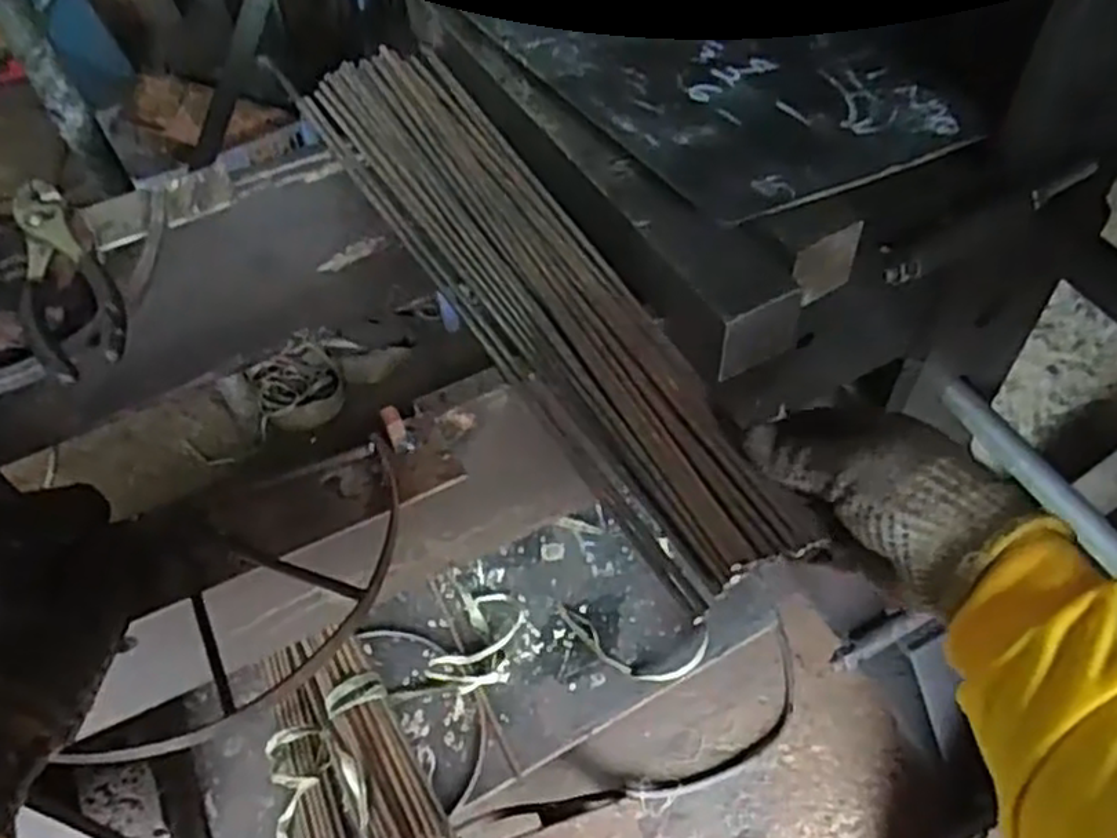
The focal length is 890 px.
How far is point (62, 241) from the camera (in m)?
0.546
